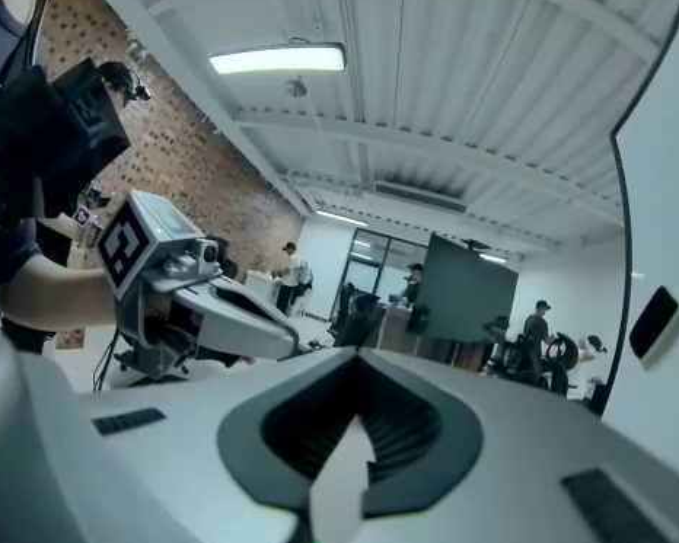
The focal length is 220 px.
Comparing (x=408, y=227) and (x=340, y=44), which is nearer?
(x=340, y=44)

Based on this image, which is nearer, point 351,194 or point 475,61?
point 475,61

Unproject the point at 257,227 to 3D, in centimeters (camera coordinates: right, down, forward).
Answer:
(-154.1, -78.2, 393.8)

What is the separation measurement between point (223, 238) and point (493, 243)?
201.14 inches

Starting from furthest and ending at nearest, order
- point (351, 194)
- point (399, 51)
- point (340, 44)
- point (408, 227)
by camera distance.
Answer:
1. point (408, 227)
2. point (351, 194)
3. point (399, 51)
4. point (340, 44)

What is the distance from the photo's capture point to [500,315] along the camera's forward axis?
175.7 centimetres

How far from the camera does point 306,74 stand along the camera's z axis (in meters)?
1.619

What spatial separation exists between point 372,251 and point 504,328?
304.1 centimetres

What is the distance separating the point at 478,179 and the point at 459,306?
1.985 m

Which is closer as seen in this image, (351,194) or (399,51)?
(399,51)

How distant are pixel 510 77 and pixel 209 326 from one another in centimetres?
215.6

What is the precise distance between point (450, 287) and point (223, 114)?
10.559ft

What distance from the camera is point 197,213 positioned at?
254.5 centimetres

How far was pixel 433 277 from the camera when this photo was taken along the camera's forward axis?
4.773 feet

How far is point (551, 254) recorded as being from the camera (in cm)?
334.7

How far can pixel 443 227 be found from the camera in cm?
395.6

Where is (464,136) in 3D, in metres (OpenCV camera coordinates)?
(1.298, -1.382, 1.803)

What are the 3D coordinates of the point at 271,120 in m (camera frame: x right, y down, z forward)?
(-0.900, -1.882, 2.339)

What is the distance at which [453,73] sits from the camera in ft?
3.783

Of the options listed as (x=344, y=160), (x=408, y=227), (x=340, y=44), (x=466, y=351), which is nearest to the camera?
(x=340, y=44)

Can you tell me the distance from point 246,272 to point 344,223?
2.236 metres

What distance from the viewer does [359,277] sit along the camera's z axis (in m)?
4.629

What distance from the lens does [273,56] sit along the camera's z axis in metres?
1.074
